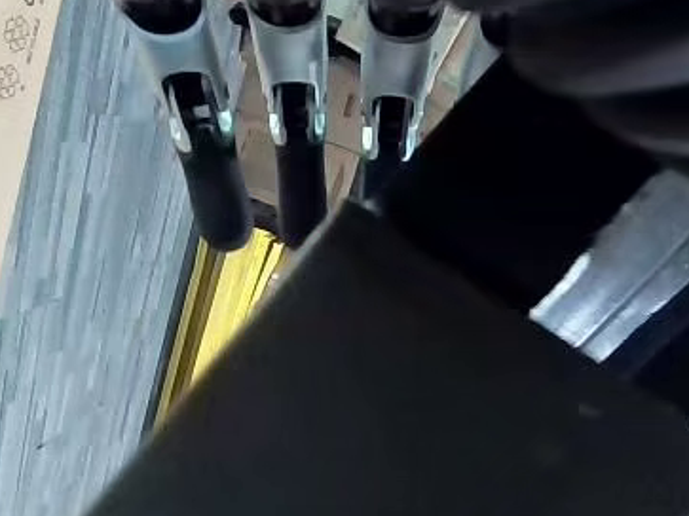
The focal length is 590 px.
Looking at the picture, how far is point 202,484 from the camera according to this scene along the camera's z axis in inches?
3.35

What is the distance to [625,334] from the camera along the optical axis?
0.114 meters

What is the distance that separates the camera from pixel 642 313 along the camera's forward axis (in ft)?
0.365

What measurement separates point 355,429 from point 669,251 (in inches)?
2.51

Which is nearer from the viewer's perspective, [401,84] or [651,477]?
[651,477]

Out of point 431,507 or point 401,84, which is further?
point 401,84

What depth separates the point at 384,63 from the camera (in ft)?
0.489

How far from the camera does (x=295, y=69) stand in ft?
0.525

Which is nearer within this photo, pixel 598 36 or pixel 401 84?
pixel 598 36

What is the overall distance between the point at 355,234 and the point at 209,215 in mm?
80

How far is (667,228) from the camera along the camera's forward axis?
0.099m

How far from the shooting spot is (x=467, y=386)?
0.277ft

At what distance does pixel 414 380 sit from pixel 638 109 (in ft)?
0.163

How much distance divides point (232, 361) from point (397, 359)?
2.6cm

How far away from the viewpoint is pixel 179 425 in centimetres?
8.9

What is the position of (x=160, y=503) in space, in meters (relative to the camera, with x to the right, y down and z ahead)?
(-0.027, 0.037, 0.085)

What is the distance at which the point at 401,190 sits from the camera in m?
0.097

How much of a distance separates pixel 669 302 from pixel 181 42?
0.368 feet

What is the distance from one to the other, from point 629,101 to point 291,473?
2.84 inches

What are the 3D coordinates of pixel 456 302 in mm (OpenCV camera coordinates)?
(17, 7, 89)

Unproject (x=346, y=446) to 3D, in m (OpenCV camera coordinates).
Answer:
(0.000, 0.028, 0.084)
